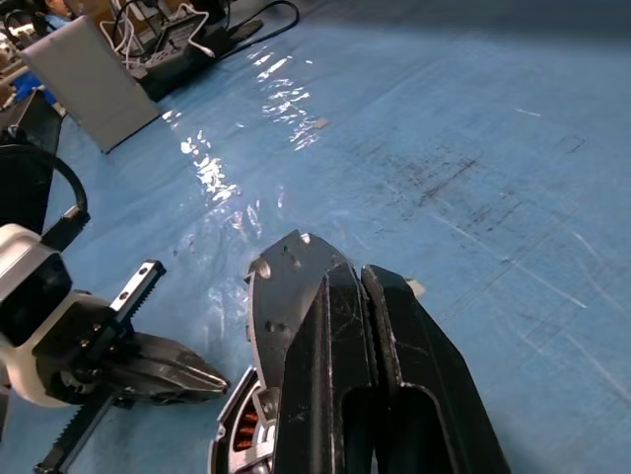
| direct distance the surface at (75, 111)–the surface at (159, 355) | 55.6 cm. |
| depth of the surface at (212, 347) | 26.2 cm. |
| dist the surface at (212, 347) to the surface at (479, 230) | 19.0 cm. |
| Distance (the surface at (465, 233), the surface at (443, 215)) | 2.4 cm. |
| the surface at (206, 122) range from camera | 56.9 cm. |
